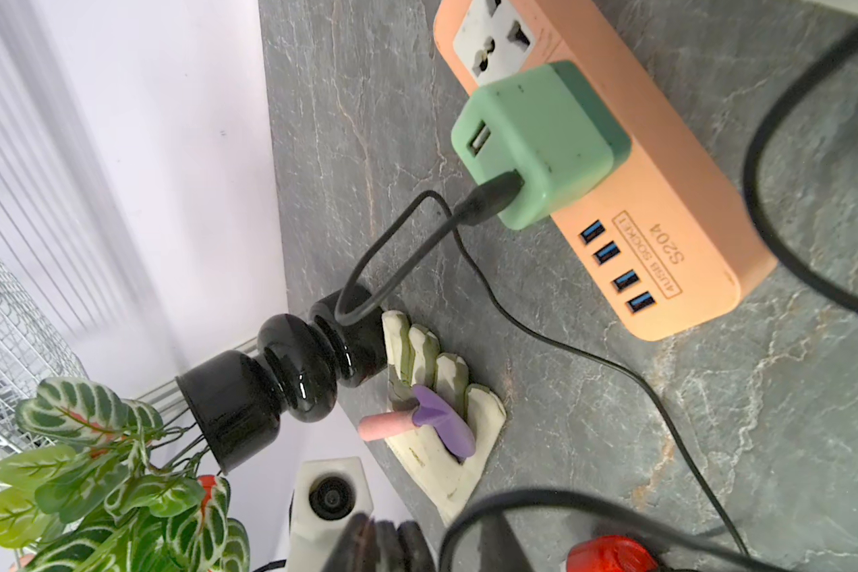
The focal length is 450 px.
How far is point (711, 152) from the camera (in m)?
0.16
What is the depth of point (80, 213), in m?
0.47
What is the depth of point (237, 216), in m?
0.60
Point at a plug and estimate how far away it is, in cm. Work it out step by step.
Location: (538, 126)
Opposite edges: (474, 180), (599, 96)
Span in the image = √((599 − 474)² + (180 − 96)²) = 151 px
Actual span ≈ 4.9 cm
Distance = focal length × actual span / span in the image = 450 × 4.9 / 151 = 14.6 cm
